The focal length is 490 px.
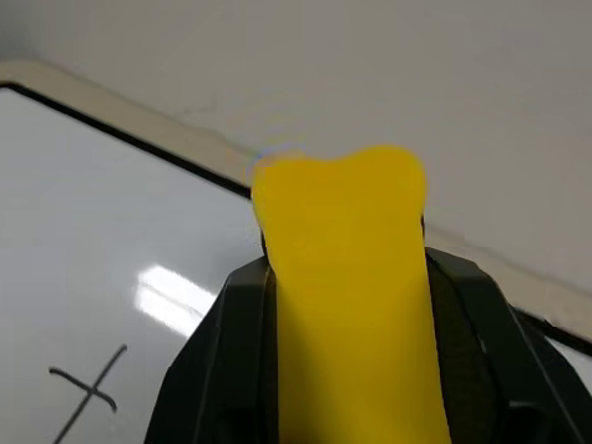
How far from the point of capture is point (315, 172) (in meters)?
0.099

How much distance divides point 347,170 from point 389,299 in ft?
0.089

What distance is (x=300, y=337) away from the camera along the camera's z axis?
0.088 m

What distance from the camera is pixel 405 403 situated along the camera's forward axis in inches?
3.28

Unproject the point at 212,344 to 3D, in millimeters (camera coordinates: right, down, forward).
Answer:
(-12, 18, 71)

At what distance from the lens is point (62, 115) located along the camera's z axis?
0.674ft

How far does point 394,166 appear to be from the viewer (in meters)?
0.098

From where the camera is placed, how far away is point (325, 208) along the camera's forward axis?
95 mm

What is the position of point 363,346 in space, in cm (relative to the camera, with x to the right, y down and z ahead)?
(1.2, 2.2, 8.7)

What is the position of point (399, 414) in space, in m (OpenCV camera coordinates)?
(0.018, 0.033, 0.083)

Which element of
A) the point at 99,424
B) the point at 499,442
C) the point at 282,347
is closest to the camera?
the point at 499,442

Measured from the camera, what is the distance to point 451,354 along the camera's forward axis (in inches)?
3.11

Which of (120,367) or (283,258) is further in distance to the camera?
(120,367)

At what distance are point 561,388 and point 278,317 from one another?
46 mm

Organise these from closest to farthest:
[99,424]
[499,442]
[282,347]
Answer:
[499,442]
[282,347]
[99,424]

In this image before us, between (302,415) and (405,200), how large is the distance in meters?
0.044

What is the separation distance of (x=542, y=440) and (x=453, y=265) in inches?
1.36

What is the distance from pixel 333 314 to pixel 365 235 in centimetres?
1.6

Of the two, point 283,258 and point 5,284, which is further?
point 5,284

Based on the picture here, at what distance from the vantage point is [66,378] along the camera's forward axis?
0.158m

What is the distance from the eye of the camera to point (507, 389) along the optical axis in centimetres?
6.2

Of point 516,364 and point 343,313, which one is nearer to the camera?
point 516,364
